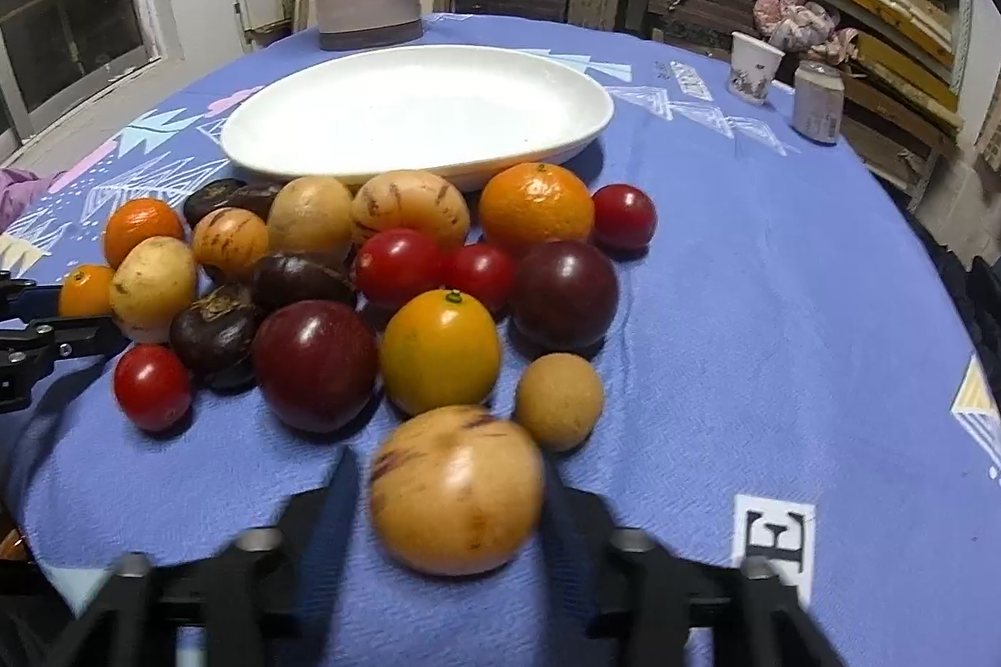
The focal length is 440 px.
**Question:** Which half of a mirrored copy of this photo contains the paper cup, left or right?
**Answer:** left

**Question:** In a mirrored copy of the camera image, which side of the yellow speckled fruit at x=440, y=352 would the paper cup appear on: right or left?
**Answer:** left

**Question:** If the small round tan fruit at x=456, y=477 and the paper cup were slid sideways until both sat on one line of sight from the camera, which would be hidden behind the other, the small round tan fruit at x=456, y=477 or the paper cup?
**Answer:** the paper cup

